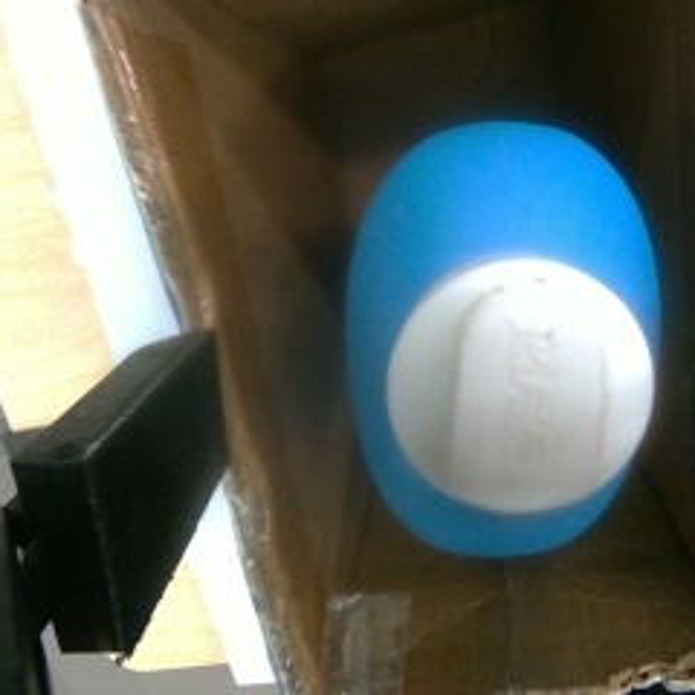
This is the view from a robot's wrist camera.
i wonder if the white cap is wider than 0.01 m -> yes
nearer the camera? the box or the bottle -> the bottle
